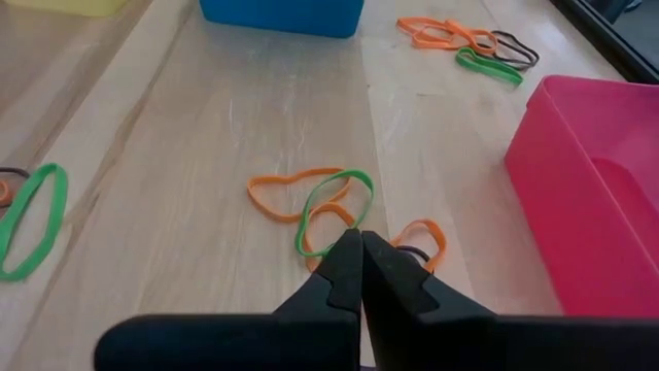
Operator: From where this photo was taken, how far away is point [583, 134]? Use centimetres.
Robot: I'd say 27 centimetres.
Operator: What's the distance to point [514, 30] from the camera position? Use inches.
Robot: Estimated at 17 inches.
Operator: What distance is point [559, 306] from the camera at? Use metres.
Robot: 0.20 metres.
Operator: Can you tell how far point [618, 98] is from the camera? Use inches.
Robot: Around 10 inches.
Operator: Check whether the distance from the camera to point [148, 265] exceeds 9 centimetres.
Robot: Yep.
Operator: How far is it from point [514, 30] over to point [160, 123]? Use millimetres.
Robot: Just about 430 millimetres.
